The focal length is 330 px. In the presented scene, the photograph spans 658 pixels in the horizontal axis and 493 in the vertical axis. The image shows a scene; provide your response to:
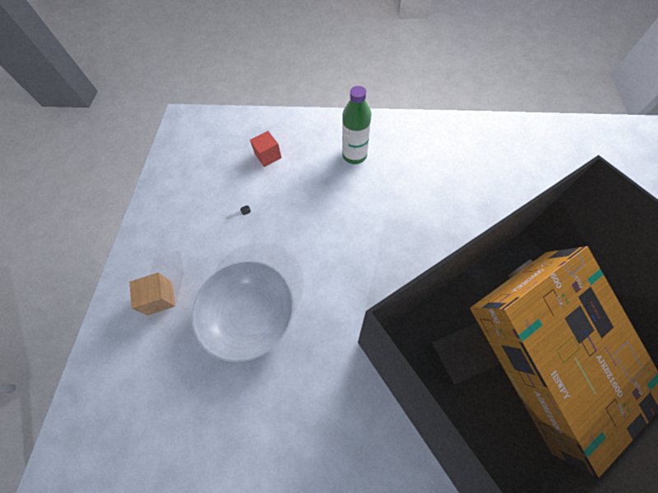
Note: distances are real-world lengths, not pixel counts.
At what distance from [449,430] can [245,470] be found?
0.339 meters

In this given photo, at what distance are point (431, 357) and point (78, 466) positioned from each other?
0.580m

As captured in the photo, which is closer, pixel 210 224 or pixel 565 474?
pixel 565 474

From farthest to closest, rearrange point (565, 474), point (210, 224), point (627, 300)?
1. point (210, 224)
2. point (627, 300)
3. point (565, 474)

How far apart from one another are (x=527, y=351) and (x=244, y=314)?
0.442 meters

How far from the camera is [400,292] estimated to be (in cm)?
38.9

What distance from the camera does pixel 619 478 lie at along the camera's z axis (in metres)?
0.365

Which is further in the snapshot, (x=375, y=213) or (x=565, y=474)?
(x=375, y=213)

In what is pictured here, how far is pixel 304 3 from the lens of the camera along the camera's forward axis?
7.000 ft

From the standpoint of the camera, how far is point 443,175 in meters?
0.722

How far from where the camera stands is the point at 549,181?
27.74 inches

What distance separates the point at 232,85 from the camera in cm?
182.7

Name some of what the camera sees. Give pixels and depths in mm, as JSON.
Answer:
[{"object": "cube", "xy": [151, 294], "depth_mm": 573}, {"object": "box", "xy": [572, 357], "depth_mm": 391}, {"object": "bowl", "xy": [242, 311], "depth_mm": 603}]

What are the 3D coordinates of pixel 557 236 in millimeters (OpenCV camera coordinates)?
(406, -18, 587)

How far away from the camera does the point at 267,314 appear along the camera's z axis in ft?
1.965

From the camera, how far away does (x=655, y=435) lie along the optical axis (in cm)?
38.8

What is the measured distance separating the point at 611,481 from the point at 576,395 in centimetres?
9.5

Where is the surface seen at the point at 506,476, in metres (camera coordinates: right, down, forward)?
(0.260, 0.339, 0.483)
